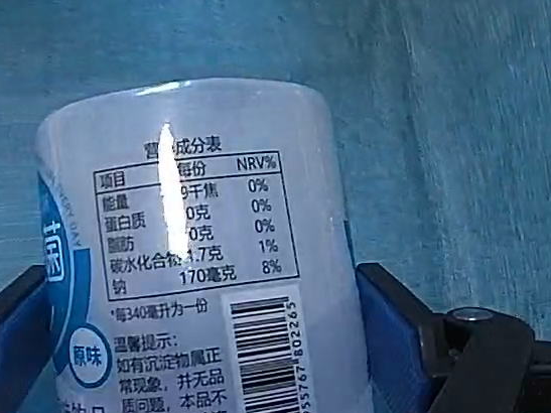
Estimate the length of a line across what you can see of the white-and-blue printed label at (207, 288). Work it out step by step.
Actual size ≈ 5.1 cm
Endpoints: (50, 302), (356, 276)
Size in pixels = sqrt((356 - 50)^2 + (302 - 276)^2) = 307 px
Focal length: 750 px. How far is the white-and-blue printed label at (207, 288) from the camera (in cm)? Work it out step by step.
Distance from the camera = focal length * actual size / size in pixels = 750 * 5.1 / 307 = 12.5 cm
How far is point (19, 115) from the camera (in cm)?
19.8
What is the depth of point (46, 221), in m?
0.128
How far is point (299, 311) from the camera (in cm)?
11.6
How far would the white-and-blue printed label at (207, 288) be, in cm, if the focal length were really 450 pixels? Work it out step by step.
Distance from the camera = focal length * actual size / size in pixels = 450 * 5.1 / 307 = 7.5 cm
